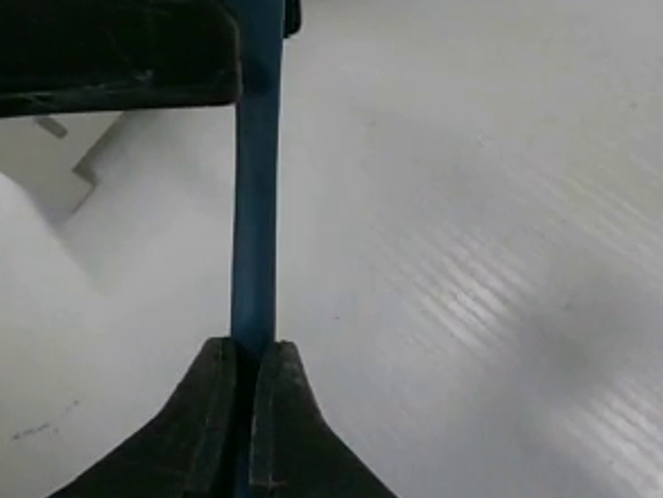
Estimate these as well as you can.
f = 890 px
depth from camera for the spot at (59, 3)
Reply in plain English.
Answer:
Somewhere near 121mm.
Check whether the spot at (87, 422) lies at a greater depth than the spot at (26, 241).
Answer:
nope
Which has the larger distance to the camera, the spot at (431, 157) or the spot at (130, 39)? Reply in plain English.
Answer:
The more distant is the spot at (431, 157).
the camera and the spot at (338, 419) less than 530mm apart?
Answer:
yep
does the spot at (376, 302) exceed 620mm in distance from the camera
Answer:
nope
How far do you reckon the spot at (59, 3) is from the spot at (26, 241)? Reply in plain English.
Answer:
Roughly 358mm in a straight line.
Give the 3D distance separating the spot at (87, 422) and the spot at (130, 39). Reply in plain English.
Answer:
~301mm
